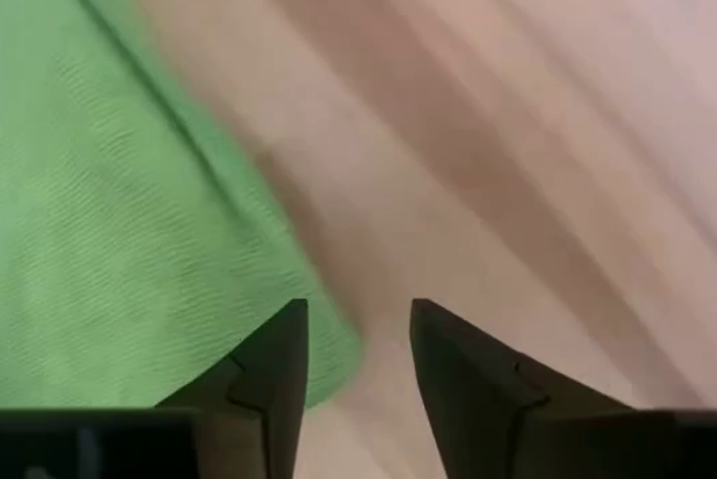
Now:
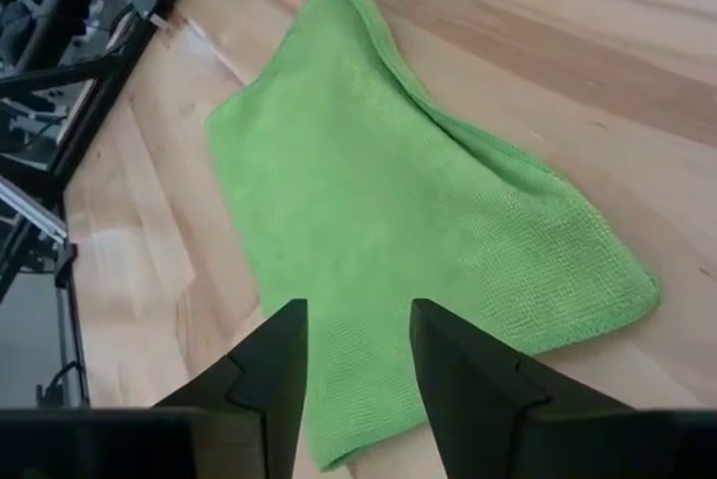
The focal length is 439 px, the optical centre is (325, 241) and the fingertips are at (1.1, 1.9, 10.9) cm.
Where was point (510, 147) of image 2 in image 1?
[224, 134]
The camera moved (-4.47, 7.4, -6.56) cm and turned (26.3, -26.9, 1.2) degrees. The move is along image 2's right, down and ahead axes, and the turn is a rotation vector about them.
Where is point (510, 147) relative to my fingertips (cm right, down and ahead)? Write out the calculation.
In image 1: (224, 134)
Lens distortion: small
Without the rotation = (224, 134) rotated by (-26.3, 26.9, -1.2) degrees = (438, 343)
Parallax in y = 343 − 147 = 196 px
Pixels from centre = 343 − 241 = 102 px
Depth = (focal length × move down − pixels from centre × move ahead) / parallax = (439 × 7.4 − 102 × (-6.56)) / 196 = (3248.6 − (-669.12)) / 196 = 3917.72 / 196 = 20.0 cm
Right of the camera = (x − centre x) × depth / focal length = (510 − 325) × 20.0 / 439 = 8.4 cm
Down from the camera = (y − centre y) × depth / focal length = (147 − 241) × 20.0 / 439 = -4.3 cm
Offset = (right, down, depth) − fingertips = (8.4, -4.3, 20.0) − (1.1, 1.9, 10.9) = (7.3, -6.2, 9.1) cm
Between the fingers? no
